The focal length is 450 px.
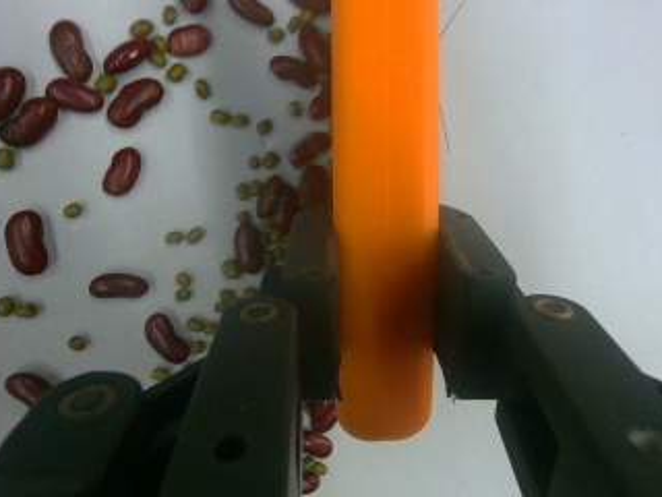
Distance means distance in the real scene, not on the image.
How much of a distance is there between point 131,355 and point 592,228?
0.663 feet

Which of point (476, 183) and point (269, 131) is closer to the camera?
point (269, 131)

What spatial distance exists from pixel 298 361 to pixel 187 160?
95mm

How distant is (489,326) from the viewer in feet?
0.225

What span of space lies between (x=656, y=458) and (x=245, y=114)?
0.436ft

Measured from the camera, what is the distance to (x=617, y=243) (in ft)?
0.709

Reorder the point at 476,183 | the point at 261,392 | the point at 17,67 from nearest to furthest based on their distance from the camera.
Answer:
the point at 261,392
the point at 17,67
the point at 476,183

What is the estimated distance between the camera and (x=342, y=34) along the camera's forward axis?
0.075 metres

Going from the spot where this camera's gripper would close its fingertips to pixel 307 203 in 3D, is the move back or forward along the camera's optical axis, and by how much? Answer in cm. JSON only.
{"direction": "forward", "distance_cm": 4.1}

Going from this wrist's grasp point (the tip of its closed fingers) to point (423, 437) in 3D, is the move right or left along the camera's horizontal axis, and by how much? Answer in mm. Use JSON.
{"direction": "right", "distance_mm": 24}

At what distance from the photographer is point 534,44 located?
7.40 inches

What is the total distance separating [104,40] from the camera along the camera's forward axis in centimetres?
12.8

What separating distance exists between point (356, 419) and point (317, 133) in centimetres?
9.9

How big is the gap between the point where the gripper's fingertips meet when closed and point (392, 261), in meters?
0.035

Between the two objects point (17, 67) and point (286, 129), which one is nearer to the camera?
point (17, 67)

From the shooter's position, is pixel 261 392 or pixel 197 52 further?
pixel 197 52

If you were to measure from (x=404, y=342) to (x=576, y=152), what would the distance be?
0.168 metres

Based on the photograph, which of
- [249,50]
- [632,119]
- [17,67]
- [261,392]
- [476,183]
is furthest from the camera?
[632,119]

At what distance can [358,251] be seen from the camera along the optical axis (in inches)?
3.05

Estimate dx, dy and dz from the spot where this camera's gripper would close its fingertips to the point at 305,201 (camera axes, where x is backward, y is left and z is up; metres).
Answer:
(-0.041, 0.021, 0.022)

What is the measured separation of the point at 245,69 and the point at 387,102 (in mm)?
85

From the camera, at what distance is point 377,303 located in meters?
0.078

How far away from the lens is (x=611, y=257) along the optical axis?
0.215 meters

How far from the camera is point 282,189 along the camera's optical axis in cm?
14.9

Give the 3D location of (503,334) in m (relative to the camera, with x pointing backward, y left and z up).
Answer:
(-0.069, -0.027, -0.013)

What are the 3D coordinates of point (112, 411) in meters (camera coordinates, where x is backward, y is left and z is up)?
(-0.054, 0.026, -0.019)

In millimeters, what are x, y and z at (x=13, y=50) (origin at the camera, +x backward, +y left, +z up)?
(-121, 84, 52)
